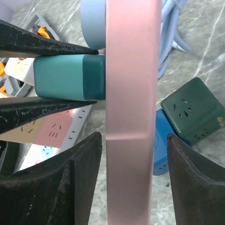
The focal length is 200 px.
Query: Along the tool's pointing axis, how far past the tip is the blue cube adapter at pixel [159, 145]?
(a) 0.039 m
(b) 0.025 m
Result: a
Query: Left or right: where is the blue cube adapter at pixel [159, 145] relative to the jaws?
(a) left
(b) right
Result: b
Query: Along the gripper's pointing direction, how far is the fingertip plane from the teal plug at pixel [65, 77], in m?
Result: 0.008 m
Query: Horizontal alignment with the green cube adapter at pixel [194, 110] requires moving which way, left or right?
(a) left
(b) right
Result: b
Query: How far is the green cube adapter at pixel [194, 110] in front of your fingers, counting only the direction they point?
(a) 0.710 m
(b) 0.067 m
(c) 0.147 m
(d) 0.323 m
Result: b
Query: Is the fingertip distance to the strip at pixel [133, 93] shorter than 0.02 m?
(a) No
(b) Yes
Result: a
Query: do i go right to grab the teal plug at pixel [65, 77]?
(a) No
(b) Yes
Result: a
